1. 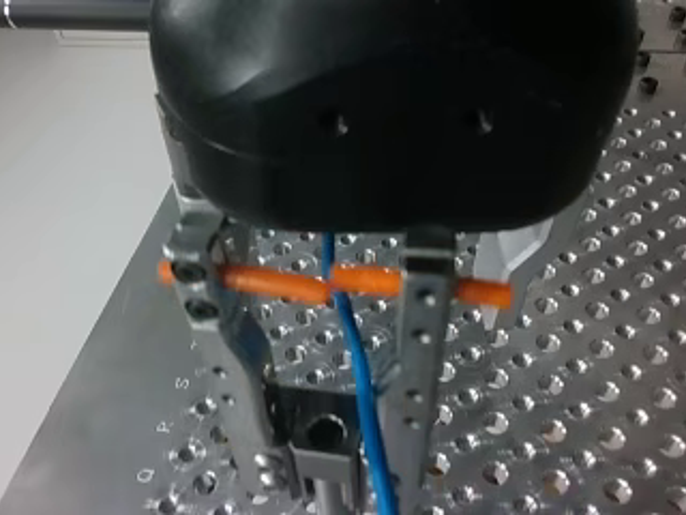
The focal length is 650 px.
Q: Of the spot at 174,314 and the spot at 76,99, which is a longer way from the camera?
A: The spot at 76,99.
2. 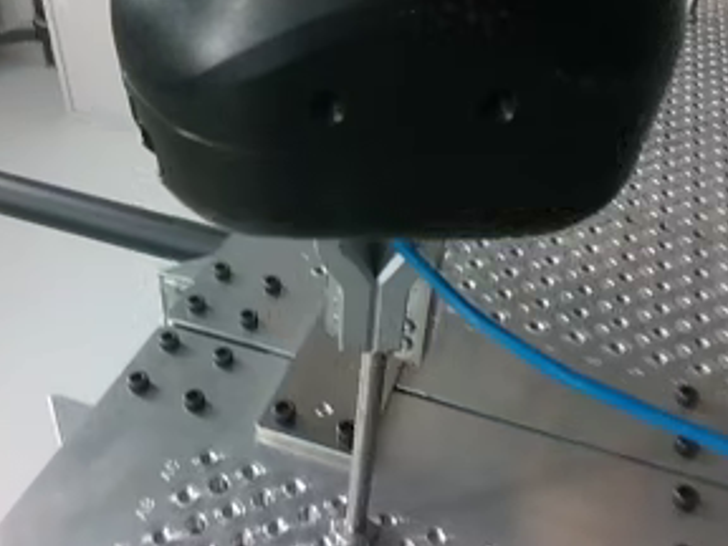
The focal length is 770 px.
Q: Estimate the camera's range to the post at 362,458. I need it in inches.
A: 10.8 in.
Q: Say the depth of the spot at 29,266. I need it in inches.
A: 59.5 in.
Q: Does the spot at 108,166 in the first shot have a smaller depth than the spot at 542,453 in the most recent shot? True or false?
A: False.
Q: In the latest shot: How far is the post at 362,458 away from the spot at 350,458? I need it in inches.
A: 2.3 in.
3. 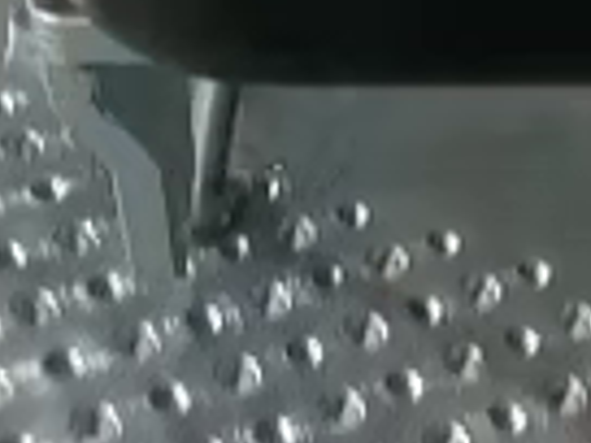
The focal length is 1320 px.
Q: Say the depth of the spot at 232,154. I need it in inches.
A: 11.4 in.
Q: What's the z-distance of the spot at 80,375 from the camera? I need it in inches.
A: 9.6 in.
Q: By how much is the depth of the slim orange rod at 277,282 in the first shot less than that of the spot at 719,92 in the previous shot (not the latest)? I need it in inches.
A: 22.4 in.
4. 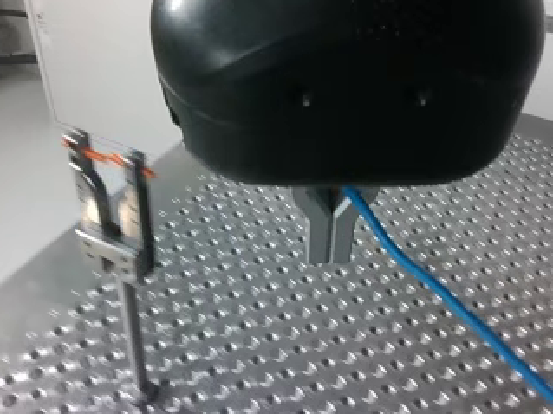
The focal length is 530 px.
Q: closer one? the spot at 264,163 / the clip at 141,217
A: The spot at 264,163.
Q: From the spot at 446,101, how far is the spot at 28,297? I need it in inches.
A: 13.7 in.
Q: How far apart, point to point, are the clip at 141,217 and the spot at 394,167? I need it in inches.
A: 5.9 in.
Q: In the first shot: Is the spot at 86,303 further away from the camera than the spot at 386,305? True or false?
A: True.
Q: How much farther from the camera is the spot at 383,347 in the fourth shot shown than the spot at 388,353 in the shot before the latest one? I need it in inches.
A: 3.8 in.
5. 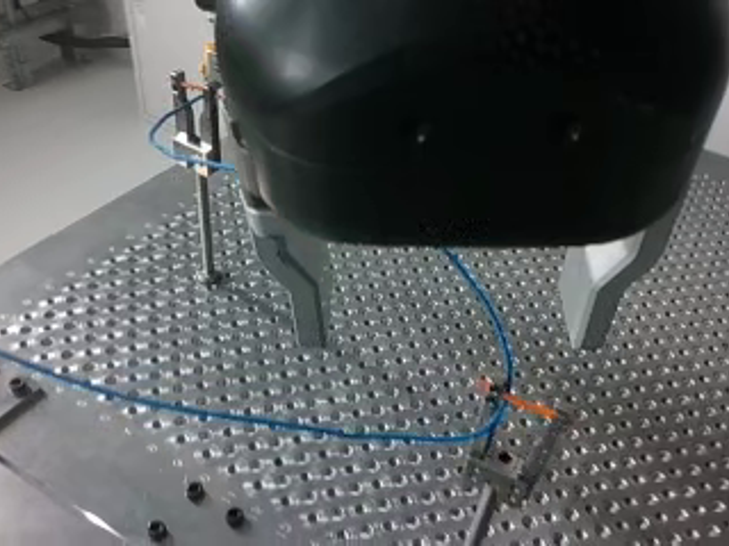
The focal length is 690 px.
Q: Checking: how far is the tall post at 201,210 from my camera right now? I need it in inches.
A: 20.4 in.
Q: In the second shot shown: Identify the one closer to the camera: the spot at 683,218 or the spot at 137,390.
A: The spot at 137,390.
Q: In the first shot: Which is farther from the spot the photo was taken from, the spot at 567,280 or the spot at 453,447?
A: The spot at 567,280.
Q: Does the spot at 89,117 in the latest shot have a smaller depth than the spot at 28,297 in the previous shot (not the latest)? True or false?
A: False.
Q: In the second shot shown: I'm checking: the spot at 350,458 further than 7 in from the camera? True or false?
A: True.
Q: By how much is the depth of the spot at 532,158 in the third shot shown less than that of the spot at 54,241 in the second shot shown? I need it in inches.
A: 49.9 in.
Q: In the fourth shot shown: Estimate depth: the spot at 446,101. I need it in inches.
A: 3.2 in.
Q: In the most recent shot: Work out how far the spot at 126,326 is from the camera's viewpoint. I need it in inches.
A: 20.2 in.
